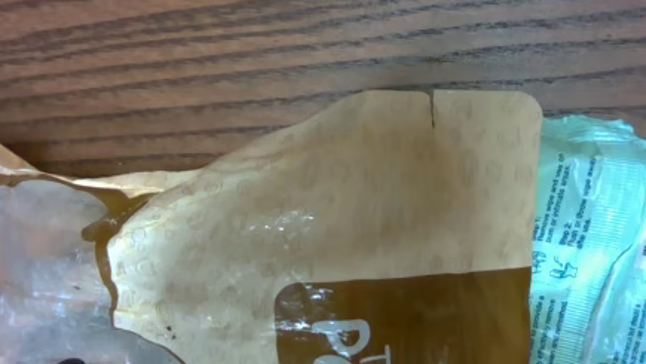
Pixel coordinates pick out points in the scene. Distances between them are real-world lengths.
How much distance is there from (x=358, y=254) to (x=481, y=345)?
39mm

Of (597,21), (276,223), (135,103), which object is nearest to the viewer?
(276,223)

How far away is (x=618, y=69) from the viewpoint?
136 mm

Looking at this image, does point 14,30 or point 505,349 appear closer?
point 505,349

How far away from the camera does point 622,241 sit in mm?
117

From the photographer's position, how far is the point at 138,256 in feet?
0.398

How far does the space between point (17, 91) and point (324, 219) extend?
0.442ft

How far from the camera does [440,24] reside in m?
0.146

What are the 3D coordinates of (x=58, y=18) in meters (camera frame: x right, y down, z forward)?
(-0.090, -0.056, 0.173)

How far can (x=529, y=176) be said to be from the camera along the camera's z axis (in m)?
0.118

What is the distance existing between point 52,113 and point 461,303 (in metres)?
0.153

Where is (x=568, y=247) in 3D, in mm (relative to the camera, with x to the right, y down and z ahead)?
(64, 17, 121)

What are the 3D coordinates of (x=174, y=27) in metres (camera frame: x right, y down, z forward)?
(-0.048, -0.051, 0.164)

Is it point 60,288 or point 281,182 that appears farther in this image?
point 60,288

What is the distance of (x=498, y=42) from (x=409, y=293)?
0.081 metres

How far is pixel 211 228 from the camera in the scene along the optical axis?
0.117 m

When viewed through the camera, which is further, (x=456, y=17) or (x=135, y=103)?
(x=135, y=103)

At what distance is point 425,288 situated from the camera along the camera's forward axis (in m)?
0.112

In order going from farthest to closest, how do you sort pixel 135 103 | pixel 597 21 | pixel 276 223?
pixel 135 103
pixel 597 21
pixel 276 223

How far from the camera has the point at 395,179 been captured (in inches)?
4.51

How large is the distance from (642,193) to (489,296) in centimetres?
4.7

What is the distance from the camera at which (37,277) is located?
0.145m

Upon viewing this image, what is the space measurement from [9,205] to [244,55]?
8.5 cm
